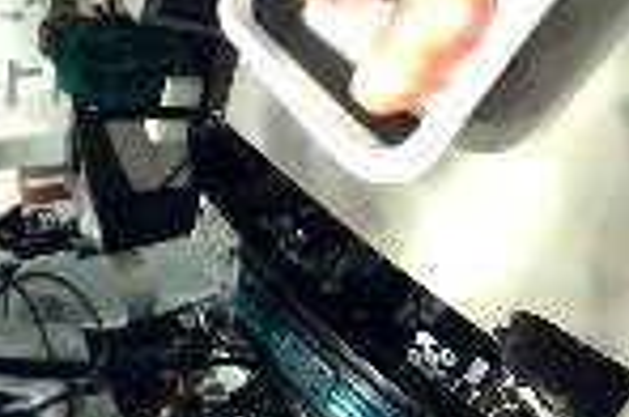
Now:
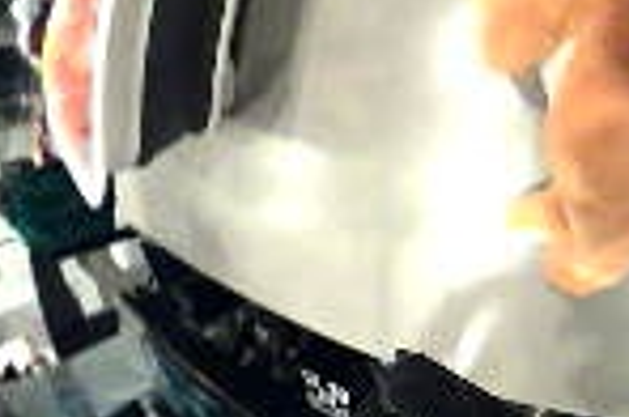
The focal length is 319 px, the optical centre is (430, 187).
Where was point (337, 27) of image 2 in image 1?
[594, 110]
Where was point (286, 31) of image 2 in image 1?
[546, 83]
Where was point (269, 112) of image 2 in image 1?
[499, 135]
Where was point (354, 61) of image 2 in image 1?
[597, 144]
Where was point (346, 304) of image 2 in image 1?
[495, 296]
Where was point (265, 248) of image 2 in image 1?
[435, 229]
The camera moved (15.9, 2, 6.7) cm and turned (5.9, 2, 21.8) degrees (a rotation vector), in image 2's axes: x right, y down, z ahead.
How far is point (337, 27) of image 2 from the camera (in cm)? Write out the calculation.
Match in image 1: (594, 110)
Lens distortion: too large to triangulate
Depth by eye ≈ 19.0 cm
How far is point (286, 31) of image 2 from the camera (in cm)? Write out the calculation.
Match in image 1: (546, 83)
Lens distortion: too large to triangulate
Depth by eye ≈ 20.6 cm
